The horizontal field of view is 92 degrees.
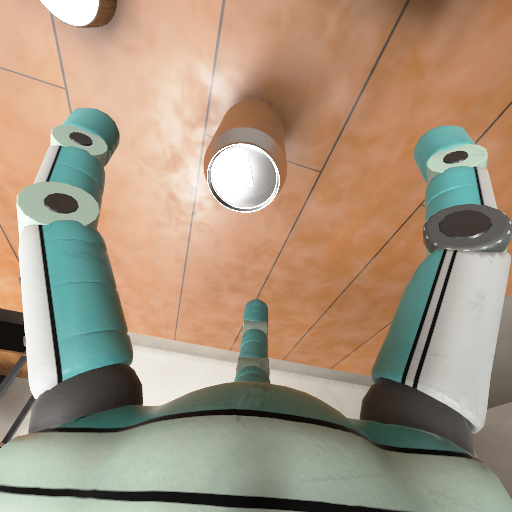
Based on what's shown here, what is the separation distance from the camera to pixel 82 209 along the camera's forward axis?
68mm

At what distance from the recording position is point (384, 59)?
22.0 cm

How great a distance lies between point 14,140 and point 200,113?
224 millimetres

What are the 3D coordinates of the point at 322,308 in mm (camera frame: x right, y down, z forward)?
(130, 102, 480)

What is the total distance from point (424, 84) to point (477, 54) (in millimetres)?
41

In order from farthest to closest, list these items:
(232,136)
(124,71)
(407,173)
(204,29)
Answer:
(407,173)
(124,71)
(204,29)
(232,136)

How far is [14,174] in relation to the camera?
315 millimetres

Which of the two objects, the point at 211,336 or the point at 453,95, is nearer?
the point at 453,95

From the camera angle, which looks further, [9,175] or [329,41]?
[9,175]

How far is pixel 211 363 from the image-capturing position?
2.592 m

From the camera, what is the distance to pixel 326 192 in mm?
311

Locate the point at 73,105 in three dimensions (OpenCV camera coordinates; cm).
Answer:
(-19.0, -15.7, 25.7)

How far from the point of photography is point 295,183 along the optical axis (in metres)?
0.305

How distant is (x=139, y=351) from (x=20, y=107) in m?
2.637

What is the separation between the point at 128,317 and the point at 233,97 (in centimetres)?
48.7

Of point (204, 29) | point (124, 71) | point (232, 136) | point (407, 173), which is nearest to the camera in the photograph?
point (232, 136)

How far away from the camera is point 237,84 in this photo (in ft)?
0.780

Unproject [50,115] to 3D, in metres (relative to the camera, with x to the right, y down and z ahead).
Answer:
(-0.221, -0.151, 0.265)

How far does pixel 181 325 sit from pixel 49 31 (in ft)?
1.593

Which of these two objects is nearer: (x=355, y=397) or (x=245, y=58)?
(x=245, y=58)

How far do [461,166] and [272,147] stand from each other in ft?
0.393

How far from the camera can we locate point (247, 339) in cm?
15.4

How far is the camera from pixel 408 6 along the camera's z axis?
197 millimetres
